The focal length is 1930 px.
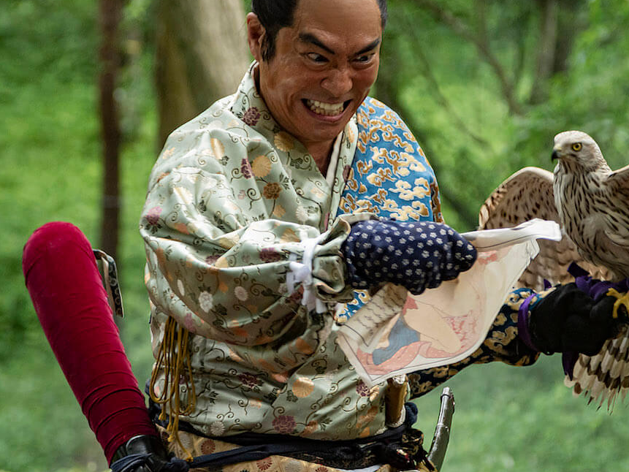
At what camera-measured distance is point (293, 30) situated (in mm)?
3488

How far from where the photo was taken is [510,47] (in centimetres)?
1986

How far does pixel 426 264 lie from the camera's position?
287 centimetres

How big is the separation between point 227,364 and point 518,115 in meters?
11.5

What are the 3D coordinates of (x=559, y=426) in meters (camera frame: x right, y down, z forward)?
(1.36, 1.06, 10.76)

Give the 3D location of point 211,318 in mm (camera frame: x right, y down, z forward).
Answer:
(-166, 133, 3111)

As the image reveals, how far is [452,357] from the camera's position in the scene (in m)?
3.17

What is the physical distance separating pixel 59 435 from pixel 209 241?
11459 millimetres

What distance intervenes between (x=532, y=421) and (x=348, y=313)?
741 centimetres

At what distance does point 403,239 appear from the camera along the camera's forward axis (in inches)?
113

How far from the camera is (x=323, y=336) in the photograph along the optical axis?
120 inches

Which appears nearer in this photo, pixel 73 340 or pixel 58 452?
pixel 73 340

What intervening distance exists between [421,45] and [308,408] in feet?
47.5

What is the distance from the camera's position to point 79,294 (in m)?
4.45

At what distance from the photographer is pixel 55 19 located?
81.8 ft

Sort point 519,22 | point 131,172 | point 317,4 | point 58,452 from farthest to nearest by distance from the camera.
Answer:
point 131,172
point 519,22
point 58,452
point 317,4

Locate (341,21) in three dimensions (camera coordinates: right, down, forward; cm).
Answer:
(5, -38, 343)

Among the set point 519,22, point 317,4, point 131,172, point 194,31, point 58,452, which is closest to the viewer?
point 317,4

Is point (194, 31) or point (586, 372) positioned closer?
point (586, 372)

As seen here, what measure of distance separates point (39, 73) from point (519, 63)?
10526 mm

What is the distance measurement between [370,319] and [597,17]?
10011mm

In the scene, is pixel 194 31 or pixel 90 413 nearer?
pixel 90 413

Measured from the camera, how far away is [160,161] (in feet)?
11.9
